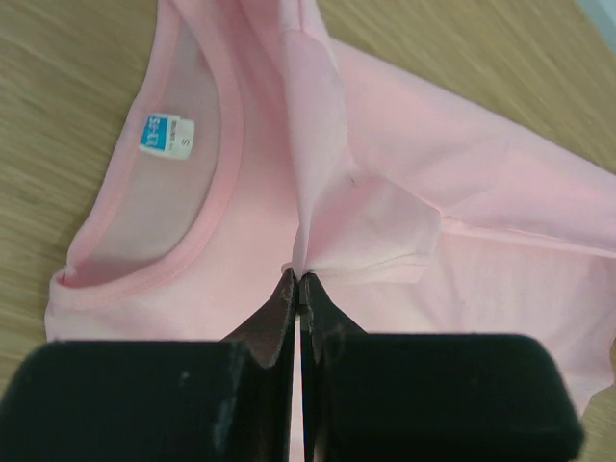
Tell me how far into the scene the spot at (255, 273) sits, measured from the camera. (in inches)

10.5

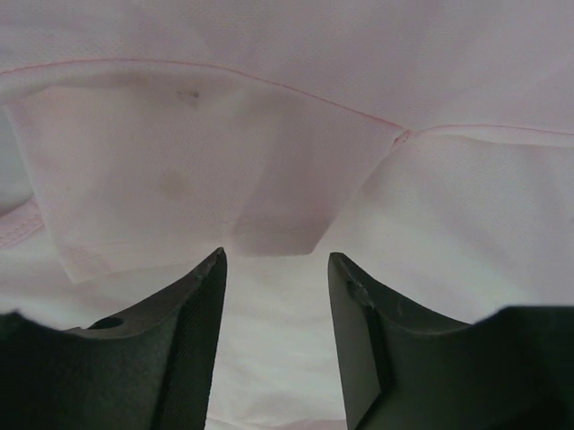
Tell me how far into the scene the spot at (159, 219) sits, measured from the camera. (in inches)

6.8

